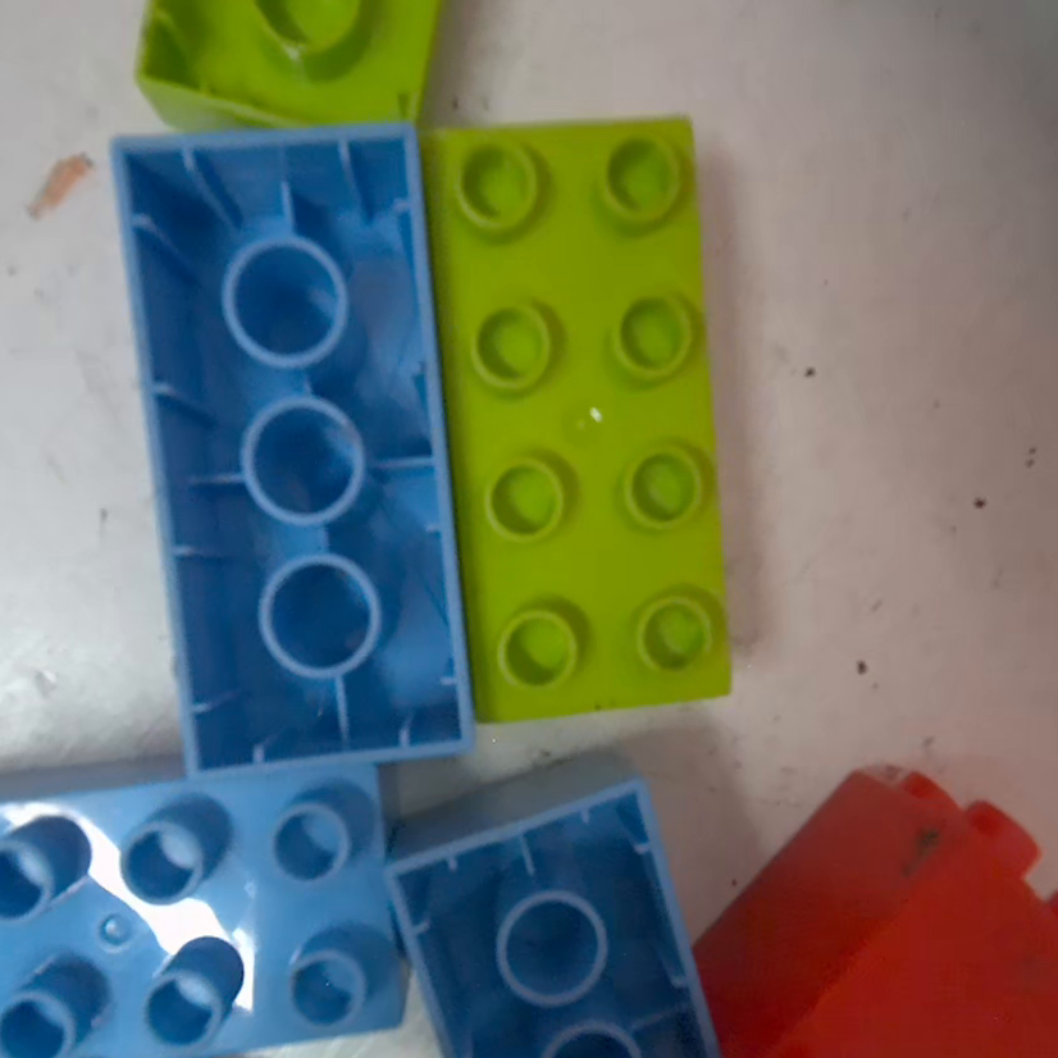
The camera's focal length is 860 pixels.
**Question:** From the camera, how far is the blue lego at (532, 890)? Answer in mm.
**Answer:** 100 mm

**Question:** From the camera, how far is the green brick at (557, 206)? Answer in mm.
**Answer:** 99 mm

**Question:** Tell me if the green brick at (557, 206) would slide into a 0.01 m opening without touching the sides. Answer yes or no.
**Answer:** no

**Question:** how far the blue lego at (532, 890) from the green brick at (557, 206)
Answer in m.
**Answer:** 0.074 m

